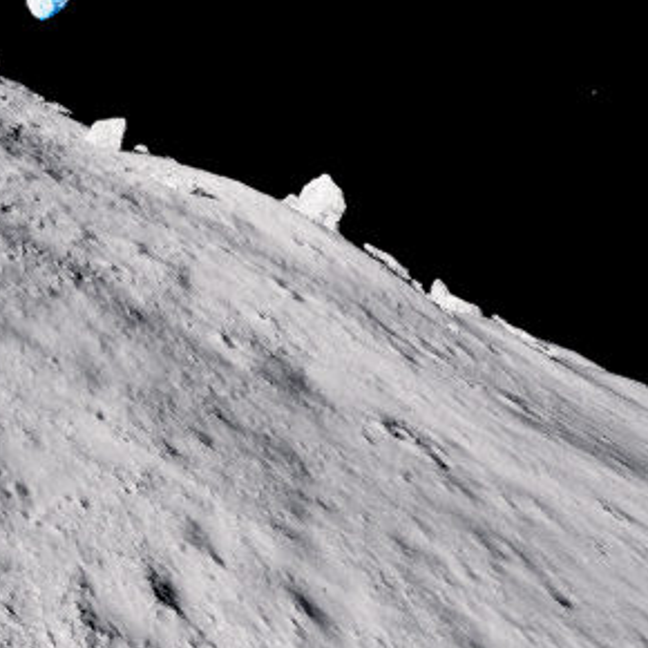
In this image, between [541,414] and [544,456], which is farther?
[541,414]

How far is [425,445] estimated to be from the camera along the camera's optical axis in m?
17.7

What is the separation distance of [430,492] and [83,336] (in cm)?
756

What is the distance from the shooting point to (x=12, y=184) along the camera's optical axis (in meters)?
24.0

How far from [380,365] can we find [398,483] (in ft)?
28.3

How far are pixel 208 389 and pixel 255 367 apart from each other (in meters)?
2.66

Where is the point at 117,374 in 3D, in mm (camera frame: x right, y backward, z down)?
(-3937, -13768, 869)

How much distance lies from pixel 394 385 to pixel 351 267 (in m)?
16.8

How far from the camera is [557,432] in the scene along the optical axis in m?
25.6

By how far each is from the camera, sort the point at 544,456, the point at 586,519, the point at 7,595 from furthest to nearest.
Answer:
the point at 544,456 > the point at 586,519 > the point at 7,595

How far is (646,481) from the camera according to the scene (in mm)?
24256

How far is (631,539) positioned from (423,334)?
50.4 ft

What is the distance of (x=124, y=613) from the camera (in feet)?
27.1

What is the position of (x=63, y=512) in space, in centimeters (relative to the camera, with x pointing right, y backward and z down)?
(-325, -932, 225)

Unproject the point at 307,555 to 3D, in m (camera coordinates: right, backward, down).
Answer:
(-0.28, -10.98, 3.12)

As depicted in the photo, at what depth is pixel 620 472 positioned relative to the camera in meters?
23.8

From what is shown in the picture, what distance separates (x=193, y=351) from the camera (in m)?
16.7

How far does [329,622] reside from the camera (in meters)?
9.81

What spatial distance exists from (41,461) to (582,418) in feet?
82.4

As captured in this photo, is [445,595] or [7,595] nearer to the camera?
[7,595]

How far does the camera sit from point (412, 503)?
14239 millimetres

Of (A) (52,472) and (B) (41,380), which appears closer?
(A) (52,472)

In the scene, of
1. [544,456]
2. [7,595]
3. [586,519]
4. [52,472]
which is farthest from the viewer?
[544,456]
